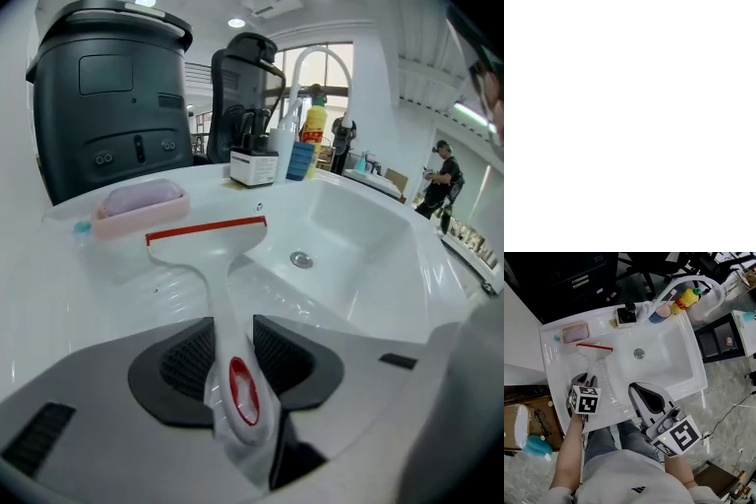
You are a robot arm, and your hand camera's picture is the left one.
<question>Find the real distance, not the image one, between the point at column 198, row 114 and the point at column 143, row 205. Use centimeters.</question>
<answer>Just about 541.9 cm.</answer>
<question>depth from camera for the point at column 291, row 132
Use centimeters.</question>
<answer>That's 25.5 cm.</answer>
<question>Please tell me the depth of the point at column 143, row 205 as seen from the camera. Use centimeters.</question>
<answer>Depth: 13.4 cm.</answer>
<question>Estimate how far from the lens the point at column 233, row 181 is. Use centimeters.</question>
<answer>About 27.1 cm.</answer>
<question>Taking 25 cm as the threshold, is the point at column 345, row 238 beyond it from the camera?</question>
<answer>Yes.</answer>
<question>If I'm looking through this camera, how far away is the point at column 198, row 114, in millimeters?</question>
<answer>Estimated at 3303 mm.</answer>
